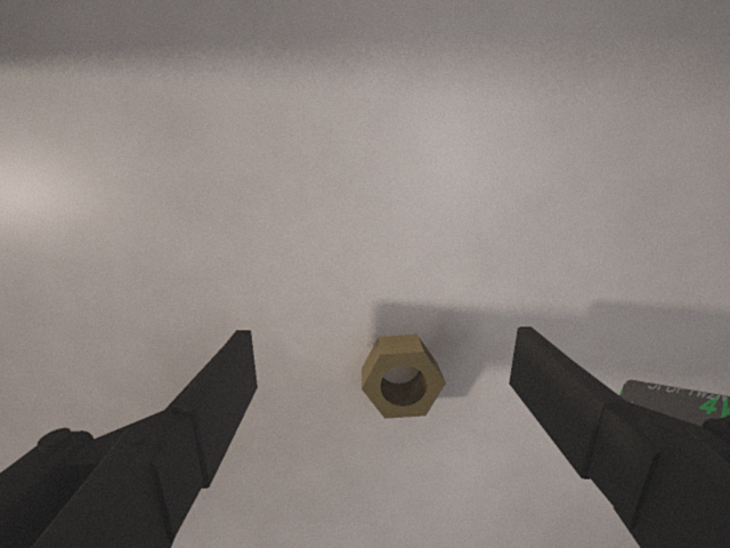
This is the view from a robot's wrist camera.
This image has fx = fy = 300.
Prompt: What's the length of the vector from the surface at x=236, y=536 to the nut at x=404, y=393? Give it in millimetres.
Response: They're about 138 mm apart.

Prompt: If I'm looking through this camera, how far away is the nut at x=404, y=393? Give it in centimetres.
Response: Roughly 14.4 cm from the viewpoint.

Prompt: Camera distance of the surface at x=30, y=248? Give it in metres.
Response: Roughly 0.134 m.

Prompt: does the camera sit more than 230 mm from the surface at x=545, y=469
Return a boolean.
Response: False

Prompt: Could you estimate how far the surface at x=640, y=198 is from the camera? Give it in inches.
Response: 5.1 in from the camera.

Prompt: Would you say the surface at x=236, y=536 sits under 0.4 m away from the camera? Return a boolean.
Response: True

